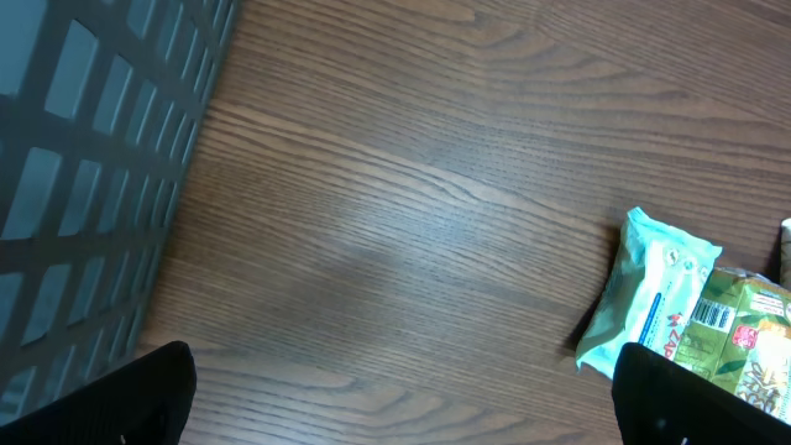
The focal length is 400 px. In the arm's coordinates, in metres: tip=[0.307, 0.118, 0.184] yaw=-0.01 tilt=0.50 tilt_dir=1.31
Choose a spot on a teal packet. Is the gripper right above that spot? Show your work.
Teal packet: pixel (665, 258)
Where the gripper would land: (360, 277)
Offset right in the picture ≈ 0.213 m
Offset up in the picture ≈ 0.015 m
Picture right, in the arm's axes = (cos(yaw), sin(yaw)) = (cos(-0.01), sin(-0.01)) = (1.000, -0.010)
Picture up, in the arm's axes = (-sin(yaw), cos(yaw)) = (0.010, 1.000)
Move = offset right × picture right + offset up × picture up = 0.213 × (1.000, -0.010) + 0.015 × (0.010, 1.000) = (0.213, 0.013) m
New position = tip + move = (0.307, 0.118) + (0.213, 0.013) = (0.520, 0.131) m
Distance to move = √(0.213² + 0.013²) = 0.213 m
Lined up (within 0.02 m)? 0.213 ≥ 0.02, so no
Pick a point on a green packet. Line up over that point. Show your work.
Green packet: pixel (734, 347)
Where the gripper would land: (360, 277)
Offset right in the picture ≈ 0.273 m
Offset up in the picture ≈ -0.050 m
Picture right, in the arm's axes = (cos(yaw), sin(yaw)) = (cos(-0.01), sin(-0.01)) = (1.000, -0.010)
Picture up, in the arm's axes = (-sin(yaw), cos(yaw)) = (0.010, 1.000)
Move = offset right × picture right + offset up × picture up = 0.273 × (1.000, -0.010) + (-0.050) × (0.010, 1.000) = (0.273, -0.053) m
New position = tip + move = (0.307, 0.118) + (0.273, -0.053) = (0.580, 0.065) m
Distance to move = √(0.273² + (-0.053)²) = 0.278 m
Lined up already (within 0.02 m)? 0.278 ≥ 0.02, so no
